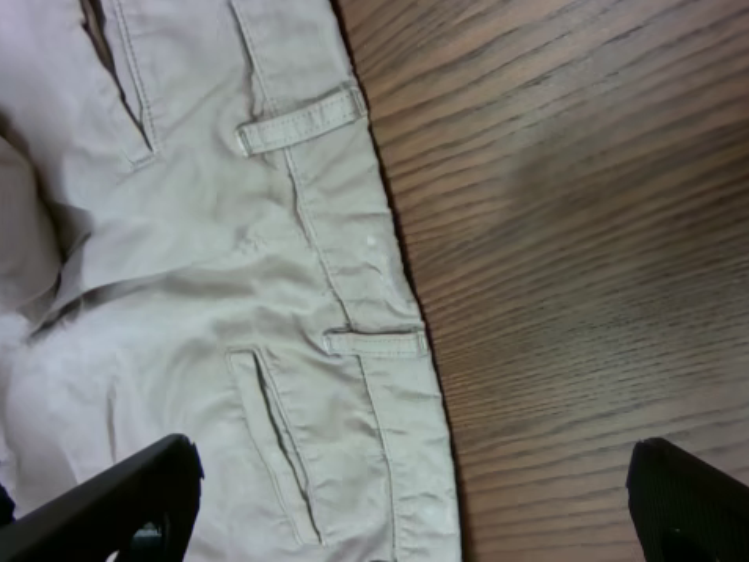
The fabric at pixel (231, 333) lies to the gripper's left.
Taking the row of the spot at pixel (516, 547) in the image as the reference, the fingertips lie above it.
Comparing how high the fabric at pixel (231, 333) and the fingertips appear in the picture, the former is higher.
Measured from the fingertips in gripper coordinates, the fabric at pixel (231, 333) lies 4.0 inches to the left, 2.9 inches down and 6.7 inches forward.
